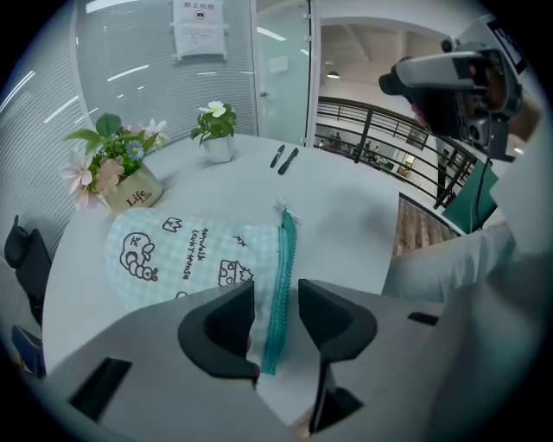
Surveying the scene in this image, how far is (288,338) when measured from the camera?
0.283ft

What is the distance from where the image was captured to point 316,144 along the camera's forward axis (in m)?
2.145

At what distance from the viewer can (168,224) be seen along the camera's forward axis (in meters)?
0.108

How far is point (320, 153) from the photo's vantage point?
0.333 m

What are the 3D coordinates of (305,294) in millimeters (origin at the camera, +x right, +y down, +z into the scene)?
(22, 56, 87)

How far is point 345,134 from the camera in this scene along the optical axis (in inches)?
69.64

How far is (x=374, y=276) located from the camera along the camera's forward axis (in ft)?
0.382

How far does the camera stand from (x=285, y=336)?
0.288 ft

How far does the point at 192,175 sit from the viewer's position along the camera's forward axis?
0.923 ft

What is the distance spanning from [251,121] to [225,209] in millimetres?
1122

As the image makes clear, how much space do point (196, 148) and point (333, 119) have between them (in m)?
2.216

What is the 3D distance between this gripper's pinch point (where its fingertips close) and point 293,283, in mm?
17

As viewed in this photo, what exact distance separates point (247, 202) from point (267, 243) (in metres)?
0.090

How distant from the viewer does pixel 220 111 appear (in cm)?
21.0

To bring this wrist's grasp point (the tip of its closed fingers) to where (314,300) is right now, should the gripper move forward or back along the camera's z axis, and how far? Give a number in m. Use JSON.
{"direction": "back", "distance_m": 0.034}

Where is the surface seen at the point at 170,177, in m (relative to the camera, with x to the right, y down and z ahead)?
(-0.289, -0.114, 0.291)

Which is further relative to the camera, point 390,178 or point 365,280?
point 390,178

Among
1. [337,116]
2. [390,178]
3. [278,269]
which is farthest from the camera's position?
[337,116]

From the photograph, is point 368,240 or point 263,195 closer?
point 368,240

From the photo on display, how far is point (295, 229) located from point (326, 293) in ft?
0.320

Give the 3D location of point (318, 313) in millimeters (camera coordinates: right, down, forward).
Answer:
(27, 61, 70)

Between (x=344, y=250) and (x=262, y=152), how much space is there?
0.327 metres

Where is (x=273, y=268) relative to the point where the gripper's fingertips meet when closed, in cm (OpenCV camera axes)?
(-1.1, -0.5, 1.3)

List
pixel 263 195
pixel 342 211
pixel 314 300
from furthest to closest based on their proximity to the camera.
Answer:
1. pixel 263 195
2. pixel 342 211
3. pixel 314 300

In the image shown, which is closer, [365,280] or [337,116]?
[365,280]

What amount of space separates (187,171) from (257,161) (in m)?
0.196

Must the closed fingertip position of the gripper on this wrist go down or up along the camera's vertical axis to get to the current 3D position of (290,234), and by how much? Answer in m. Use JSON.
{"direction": "up", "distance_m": 0.035}
